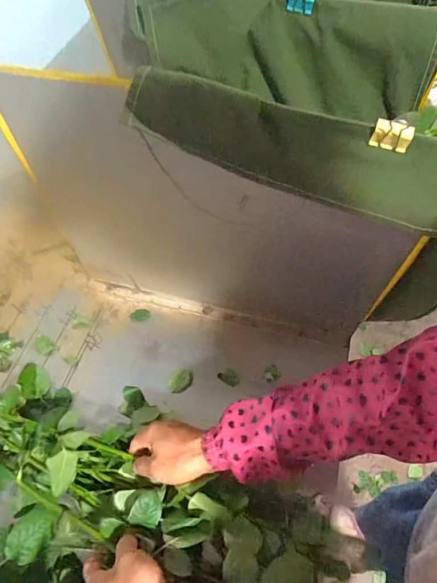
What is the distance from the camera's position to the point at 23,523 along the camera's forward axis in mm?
496

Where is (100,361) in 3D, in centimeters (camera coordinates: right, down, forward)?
(-20.2, 12.1, 64.9)

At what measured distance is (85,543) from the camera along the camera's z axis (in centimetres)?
44.3

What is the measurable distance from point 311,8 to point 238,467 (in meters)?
0.57

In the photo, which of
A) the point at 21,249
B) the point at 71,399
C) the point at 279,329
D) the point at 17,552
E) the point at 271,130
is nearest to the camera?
the point at 271,130

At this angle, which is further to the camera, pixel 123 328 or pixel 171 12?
pixel 123 328

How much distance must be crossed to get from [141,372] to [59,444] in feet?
0.61

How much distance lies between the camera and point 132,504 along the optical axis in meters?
0.46

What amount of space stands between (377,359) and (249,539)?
25.3 centimetres

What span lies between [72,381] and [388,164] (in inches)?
22.07

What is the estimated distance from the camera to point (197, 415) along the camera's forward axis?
1.963ft

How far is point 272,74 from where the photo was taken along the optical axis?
551 mm

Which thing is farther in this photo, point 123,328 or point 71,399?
point 123,328

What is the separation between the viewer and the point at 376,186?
14.58 inches

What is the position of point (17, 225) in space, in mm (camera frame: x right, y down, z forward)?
(-410, -134, 780)

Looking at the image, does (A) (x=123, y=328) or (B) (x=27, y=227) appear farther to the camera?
(B) (x=27, y=227)

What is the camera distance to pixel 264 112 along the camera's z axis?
0.35 m

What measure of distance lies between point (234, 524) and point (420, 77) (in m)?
0.64

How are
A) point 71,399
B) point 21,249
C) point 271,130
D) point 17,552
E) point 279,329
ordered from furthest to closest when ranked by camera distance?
point 21,249 > point 279,329 > point 71,399 > point 17,552 > point 271,130

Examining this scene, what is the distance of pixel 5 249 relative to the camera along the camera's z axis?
0.76 m

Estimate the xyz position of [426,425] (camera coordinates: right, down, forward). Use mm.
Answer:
(202, 131, 360)

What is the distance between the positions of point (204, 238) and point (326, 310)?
9.56 inches

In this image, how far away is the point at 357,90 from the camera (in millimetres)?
549
